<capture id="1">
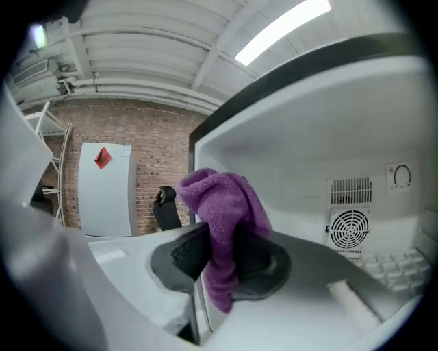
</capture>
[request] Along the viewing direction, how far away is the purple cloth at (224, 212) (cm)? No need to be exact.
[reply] 8 centimeters, roughly.
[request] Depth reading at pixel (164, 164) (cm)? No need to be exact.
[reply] That's 136 centimeters.
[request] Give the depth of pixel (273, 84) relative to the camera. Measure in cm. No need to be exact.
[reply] I'd estimate 5 centimeters.
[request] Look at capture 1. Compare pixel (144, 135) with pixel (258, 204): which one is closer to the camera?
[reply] pixel (258, 204)
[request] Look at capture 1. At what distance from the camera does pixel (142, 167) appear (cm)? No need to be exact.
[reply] Somewhere near 120 centimeters.
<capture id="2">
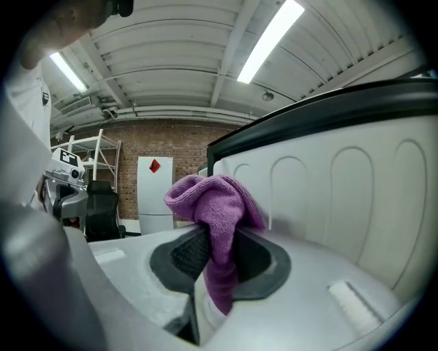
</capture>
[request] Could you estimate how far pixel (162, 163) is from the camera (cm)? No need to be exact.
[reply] The camera is 127 centimeters from pixel (162, 163).
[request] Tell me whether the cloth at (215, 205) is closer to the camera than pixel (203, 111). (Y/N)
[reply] Y
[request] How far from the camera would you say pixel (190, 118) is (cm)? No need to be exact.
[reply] The camera is 191 centimeters from pixel (190, 118).
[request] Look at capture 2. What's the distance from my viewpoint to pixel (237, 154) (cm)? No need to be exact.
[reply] It's roughly 14 centimeters from the lens.
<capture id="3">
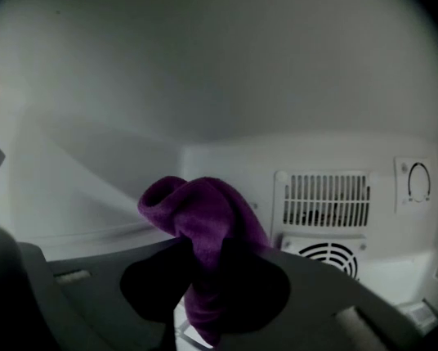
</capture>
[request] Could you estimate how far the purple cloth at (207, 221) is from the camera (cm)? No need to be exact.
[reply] 8 centimeters, roughly.
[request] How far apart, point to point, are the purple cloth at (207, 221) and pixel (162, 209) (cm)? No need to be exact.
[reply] The distance is about 4 centimeters.
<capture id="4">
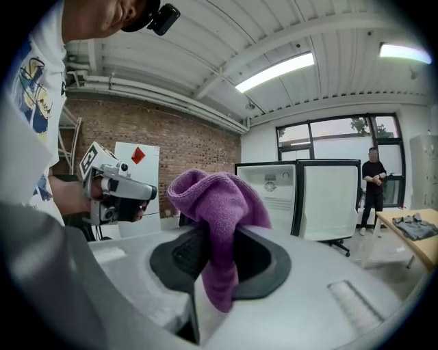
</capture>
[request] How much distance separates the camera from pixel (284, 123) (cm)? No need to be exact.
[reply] Pixel (284, 123) sits about 228 centimeters away.
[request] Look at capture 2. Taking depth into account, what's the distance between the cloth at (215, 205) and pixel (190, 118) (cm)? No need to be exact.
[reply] Roughly 225 centimeters in a straight line.
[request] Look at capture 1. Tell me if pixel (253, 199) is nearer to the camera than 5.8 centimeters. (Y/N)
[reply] N
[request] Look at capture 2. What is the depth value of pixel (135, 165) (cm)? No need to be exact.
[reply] Looks like 164 centimeters.
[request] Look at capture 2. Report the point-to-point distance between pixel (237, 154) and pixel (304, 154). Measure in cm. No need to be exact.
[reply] Close to 9 centimeters.
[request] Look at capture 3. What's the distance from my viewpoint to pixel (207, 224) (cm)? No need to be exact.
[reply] Close to 8 centimeters.
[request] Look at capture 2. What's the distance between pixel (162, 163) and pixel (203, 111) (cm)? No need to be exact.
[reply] My estimate is 123 centimeters.
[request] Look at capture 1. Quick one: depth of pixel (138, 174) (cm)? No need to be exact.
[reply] Looks like 117 centimeters.
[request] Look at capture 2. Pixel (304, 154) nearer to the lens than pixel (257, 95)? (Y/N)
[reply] Y
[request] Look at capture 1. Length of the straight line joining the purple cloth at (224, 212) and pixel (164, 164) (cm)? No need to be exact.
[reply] Around 153 centimeters, point to point.
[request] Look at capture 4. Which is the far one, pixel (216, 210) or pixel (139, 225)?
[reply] Looks like pixel (139, 225).
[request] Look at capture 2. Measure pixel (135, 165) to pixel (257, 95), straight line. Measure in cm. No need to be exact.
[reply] roughly 272 centimeters
